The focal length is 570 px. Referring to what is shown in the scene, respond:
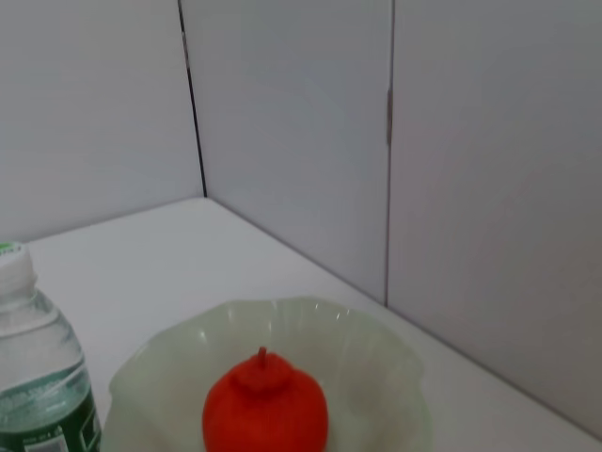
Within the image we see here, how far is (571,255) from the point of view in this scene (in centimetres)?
38.2

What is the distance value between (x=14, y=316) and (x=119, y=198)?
497mm

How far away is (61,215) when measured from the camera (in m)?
0.752

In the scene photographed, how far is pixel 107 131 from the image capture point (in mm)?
746

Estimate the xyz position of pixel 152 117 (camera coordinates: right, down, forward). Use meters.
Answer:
(-0.208, -0.149, 0.772)

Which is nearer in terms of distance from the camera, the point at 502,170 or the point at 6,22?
the point at 502,170

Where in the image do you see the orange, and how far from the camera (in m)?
(265,408), 0.368 m

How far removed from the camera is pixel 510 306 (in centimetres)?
43.7

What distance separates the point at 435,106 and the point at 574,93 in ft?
0.366

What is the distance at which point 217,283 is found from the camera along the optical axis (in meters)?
0.617

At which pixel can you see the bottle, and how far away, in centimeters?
[38,378], 31.7 centimeters

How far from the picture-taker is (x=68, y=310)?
0.580 meters

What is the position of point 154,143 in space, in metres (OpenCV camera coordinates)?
(-0.210, -0.116, 0.786)

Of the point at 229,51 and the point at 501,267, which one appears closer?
the point at 501,267

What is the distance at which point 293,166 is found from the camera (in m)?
0.633

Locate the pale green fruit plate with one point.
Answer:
(376, 353)

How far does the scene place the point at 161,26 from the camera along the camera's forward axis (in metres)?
0.736

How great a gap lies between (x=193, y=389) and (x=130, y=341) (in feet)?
0.412

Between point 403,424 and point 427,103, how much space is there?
237mm
